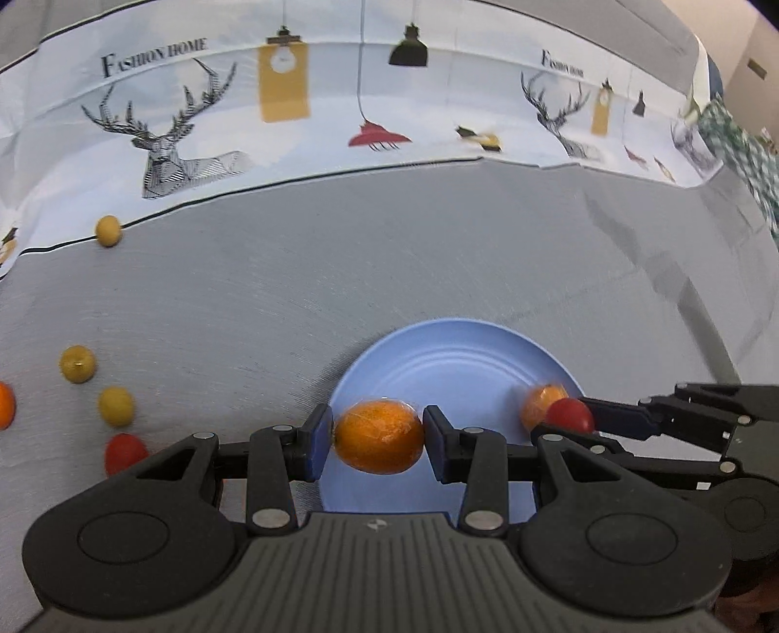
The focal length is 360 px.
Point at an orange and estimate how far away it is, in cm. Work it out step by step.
Position in the image: (380, 436)
Endpoints: (379, 400), (379, 474)
Size in pixels = 474 − 400 = 74 px
True size ≈ 3.0 cm
Distance from the camera = focal length × true size ÷ size in pixels = 360 × 3.0 ÷ 74 = 14.6 cm
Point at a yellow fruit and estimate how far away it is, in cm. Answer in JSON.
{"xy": [77, 361], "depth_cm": 18.2}
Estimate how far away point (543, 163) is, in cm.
45.3
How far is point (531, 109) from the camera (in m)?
0.502
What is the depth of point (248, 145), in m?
0.351
